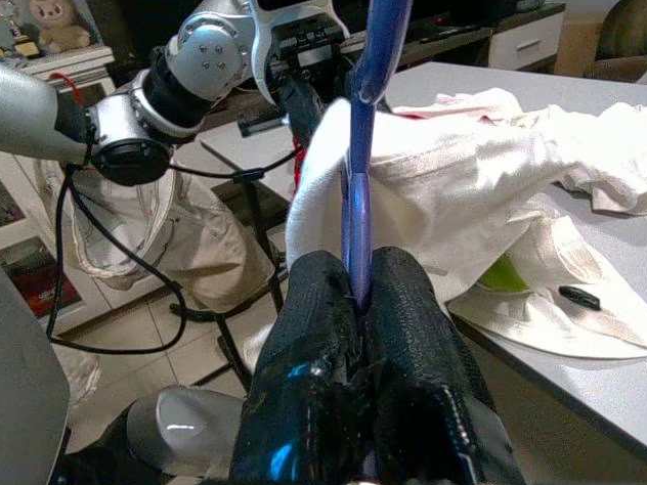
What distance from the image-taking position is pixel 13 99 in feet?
0.986

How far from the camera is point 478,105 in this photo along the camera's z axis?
0.722m

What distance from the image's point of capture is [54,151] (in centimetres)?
33.4

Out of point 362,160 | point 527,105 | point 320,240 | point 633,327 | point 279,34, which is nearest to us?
point 362,160

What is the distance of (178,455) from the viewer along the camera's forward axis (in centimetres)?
39.3

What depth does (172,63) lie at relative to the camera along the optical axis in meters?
0.312

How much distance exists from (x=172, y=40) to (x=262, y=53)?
100mm

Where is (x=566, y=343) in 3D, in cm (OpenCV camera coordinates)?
(19.5, 8.1, 32.7)

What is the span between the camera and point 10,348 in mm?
258

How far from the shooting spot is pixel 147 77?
0.334 metres

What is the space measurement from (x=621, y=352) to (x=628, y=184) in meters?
0.206

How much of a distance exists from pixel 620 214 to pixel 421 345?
50.5 centimetres

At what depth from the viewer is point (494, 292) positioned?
0.378 meters

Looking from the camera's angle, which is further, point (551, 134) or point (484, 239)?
point (551, 134)

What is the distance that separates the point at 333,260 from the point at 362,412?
3.1cm

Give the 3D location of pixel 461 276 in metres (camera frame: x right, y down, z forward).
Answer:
(0.095, 0.023, 0.282)

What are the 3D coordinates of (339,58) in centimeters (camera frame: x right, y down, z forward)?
(0.9, -10.5, 23.2)

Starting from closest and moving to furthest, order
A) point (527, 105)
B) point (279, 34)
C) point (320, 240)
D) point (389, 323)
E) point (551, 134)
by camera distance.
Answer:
1. point (389, 323)
2. point (320, 240)
3. point (279, 34)
4. point (551, 134)
5. point (527, 105)

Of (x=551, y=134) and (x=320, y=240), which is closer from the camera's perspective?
(x=320, y=240)

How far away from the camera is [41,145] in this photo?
32.5cm

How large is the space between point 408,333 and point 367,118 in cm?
4.6

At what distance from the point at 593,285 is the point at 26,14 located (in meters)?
1.456

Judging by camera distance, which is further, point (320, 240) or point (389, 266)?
point (320, 240)
